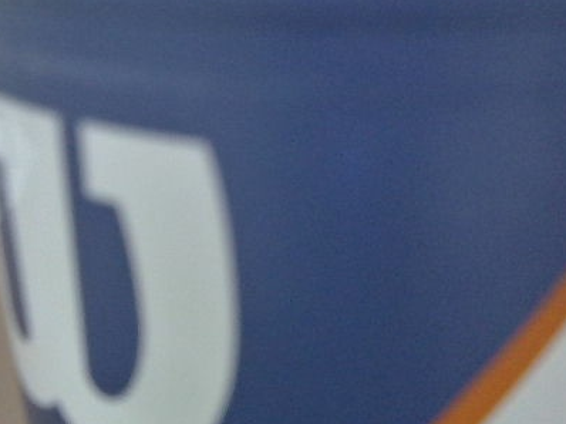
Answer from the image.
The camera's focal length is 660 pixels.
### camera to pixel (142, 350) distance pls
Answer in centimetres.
17.2

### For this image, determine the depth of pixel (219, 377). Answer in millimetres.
162

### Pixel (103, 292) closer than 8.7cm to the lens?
No.

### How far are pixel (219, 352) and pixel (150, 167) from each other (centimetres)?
5.2

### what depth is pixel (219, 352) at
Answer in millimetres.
162

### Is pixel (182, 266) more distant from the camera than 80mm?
Yes.

